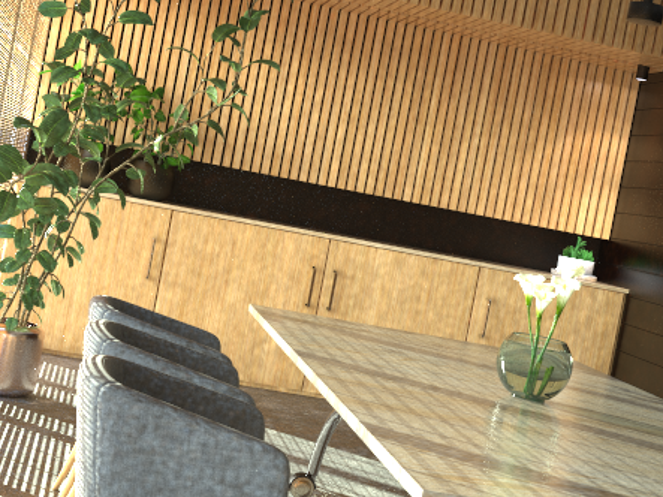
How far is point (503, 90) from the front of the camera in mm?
11041

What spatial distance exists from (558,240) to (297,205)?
7.53ft

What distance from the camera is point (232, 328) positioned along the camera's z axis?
401 inches

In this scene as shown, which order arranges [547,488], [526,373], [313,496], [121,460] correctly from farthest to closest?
[313,496] → [526,373] → [121,460] → [547,488]

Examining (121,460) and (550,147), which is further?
(550,147)

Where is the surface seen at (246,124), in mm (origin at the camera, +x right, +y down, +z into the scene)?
(-689, -998, 10713)

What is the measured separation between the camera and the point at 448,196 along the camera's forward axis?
1103 cm

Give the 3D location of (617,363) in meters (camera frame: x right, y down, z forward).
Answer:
(2.29, 0.92, 10.66)

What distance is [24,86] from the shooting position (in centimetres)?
904

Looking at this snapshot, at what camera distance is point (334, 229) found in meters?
11.1

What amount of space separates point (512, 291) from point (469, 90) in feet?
5.69

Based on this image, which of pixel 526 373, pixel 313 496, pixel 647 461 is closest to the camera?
pixel 647 461

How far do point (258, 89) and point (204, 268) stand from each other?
1.60 metres

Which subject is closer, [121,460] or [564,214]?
[121,460]

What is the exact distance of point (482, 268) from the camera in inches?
413

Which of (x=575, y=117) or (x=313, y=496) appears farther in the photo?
(x=575, y=117)

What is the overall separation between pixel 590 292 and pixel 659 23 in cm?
229

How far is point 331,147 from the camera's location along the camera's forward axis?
10836mm

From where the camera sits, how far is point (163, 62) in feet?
34.7

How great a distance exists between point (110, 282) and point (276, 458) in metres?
6.46

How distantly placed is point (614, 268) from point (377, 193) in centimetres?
207

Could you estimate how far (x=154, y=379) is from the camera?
14.1 feet

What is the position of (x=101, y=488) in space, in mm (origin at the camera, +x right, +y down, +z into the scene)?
(-648, 675, 3740)
